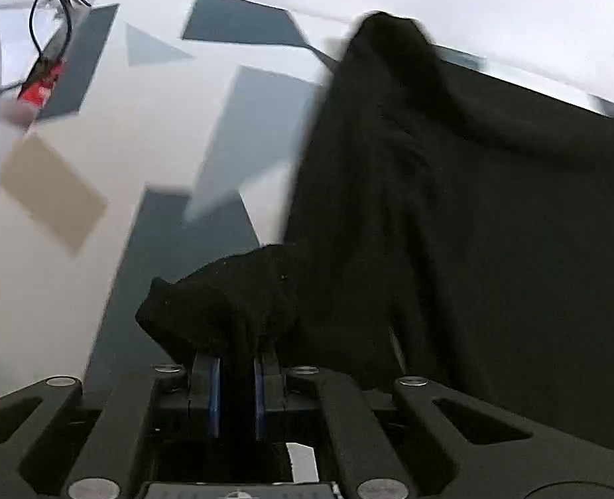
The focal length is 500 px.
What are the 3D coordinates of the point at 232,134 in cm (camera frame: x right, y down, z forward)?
(-4.7, -7.4, 31.0)

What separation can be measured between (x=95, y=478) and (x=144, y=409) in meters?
0.022

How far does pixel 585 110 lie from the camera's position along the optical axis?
17.19 inches

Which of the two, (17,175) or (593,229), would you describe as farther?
(593,229)

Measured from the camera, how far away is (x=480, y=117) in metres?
0.356

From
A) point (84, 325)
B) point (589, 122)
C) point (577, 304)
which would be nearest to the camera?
point (84, 325)

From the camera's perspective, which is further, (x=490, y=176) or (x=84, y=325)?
(x=490, y=176)

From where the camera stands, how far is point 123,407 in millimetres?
81

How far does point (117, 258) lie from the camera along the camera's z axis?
23.8 cm

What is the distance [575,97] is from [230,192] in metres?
0.402

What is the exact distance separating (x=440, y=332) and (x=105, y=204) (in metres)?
0.192

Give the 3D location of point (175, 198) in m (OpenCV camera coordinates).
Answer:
(-0.074, -0.029, 0.271)

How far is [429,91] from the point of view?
34.8cm

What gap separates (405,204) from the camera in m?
0.289

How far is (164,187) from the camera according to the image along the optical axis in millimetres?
274

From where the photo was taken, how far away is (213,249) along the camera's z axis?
256mm

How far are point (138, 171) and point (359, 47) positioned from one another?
19.0 centimetres
